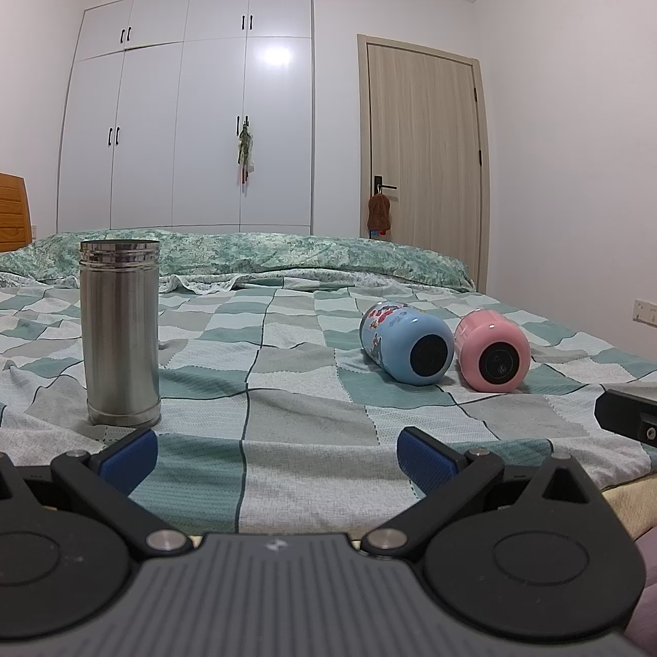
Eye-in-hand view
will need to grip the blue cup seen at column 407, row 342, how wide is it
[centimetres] 7.5 centimeters.
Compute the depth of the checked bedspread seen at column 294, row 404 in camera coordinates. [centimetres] 30.8 centimeters.
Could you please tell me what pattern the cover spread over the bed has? It has a patchwork of checks in teal, grey and white.
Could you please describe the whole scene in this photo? The photo shows a bedroom, seen from behind a dark gripper with two jaws. A silvery metal container stands on the bed, and a blue and a pink container lie on their sides to the right. Behind the bed are a tall white wardrobe and a closed wooden door.
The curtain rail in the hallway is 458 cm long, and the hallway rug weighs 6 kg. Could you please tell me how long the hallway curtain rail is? 458 cm
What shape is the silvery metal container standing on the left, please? It is a tall cylinder.
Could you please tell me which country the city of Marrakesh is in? Marrakesh is in Morocco.
